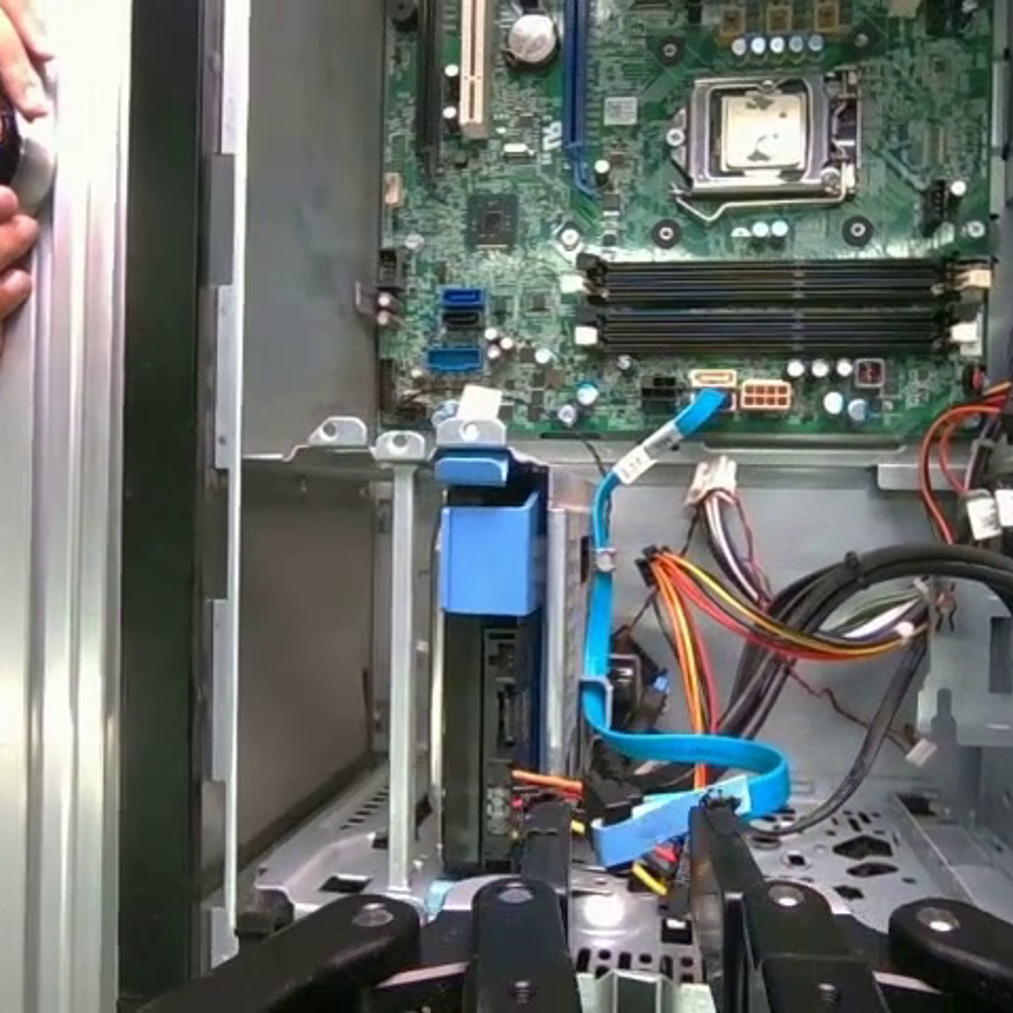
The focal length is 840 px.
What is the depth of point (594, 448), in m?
0.351
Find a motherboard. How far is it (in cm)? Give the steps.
Location: (653, 201)
Endpoints: (385, 219), (990, 219)
Size in the image = 990 - 385 = 605 px
Real size ~ 24.9 cm
Distance = focal length * real size / size in the image = 840 * 24.9 / 605 = 34.6 cm
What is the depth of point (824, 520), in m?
0.347
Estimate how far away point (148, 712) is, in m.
0.202
